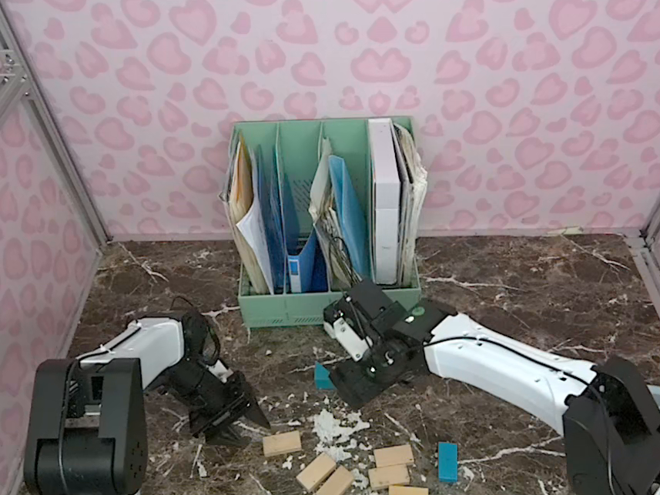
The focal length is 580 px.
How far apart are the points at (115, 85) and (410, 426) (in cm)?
77.5
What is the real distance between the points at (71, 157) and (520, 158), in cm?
87.2
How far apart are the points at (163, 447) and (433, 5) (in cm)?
83.3
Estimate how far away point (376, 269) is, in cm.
108.8
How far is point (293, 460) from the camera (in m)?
0.920
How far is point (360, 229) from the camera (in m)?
1.083
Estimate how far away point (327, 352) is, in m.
1.050
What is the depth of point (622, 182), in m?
1.177
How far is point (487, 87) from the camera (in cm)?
101.9
